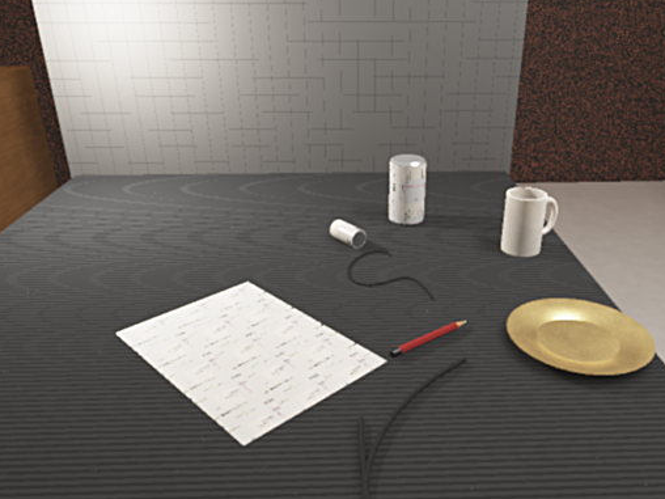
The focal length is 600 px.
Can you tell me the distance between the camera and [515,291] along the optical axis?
89.2 cm

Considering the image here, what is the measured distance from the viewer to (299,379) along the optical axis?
0.709 metres

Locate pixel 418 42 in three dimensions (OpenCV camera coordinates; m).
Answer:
(0.189, -0.456, 1.333)

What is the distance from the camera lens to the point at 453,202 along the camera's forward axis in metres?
1.252

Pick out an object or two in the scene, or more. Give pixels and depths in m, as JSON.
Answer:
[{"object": "pencil", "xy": [426, 339], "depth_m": 0.765}, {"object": "mug", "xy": [525, 220], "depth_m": 0.976}, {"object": "plate", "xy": [580, 337], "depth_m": 0.765}]

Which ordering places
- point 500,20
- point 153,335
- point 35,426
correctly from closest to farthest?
point 35,426 → point 153,335 → point 500,20

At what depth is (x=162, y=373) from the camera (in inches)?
28.64

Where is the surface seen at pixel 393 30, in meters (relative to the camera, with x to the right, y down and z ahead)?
(0.133, -0.477, 1.324)

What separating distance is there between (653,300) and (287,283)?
6.191 ft

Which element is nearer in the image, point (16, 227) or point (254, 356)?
point (254, 356)

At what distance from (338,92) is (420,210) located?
1.330 feet

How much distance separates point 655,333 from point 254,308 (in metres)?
1.746

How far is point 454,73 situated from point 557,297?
678 millimetres

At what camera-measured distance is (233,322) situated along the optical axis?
831mm

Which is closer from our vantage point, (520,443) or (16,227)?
(520,443)

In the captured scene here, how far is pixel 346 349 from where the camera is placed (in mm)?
764

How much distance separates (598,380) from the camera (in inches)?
27.09

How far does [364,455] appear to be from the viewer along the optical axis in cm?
58.4
